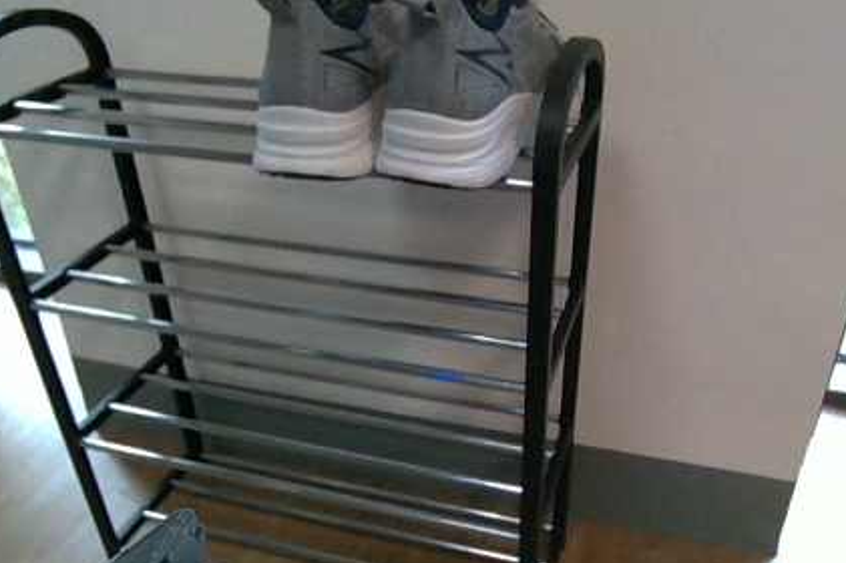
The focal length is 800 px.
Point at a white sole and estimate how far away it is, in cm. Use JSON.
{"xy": [300, 139], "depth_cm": 54.8}
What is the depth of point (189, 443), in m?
1.032
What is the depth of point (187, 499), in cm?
103.2
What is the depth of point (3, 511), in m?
1.026
